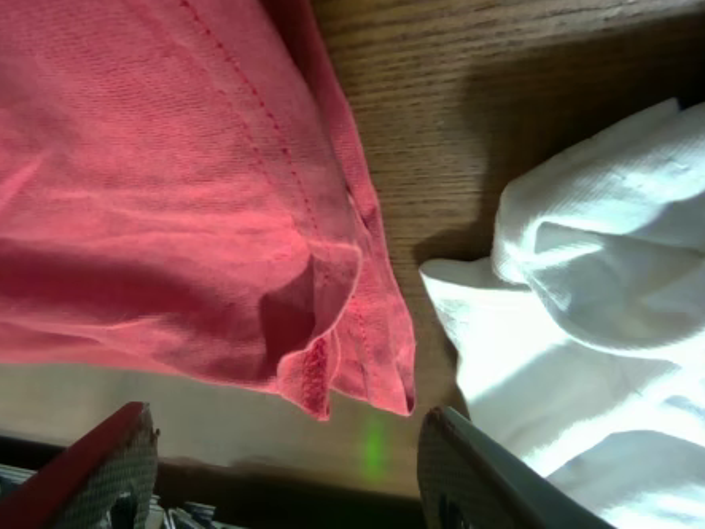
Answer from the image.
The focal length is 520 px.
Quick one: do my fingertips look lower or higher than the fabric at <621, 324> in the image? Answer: In the image, the fingertips appear lower than the fabric at <621, 324>.
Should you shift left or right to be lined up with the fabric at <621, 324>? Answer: Right for the fabric at <621, 324>.
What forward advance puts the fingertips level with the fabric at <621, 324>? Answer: 0.3 in ahead.
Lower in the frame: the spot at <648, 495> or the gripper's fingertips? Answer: In the frame, the spot at <648, 495> appears lower than the gripper's fingertips.
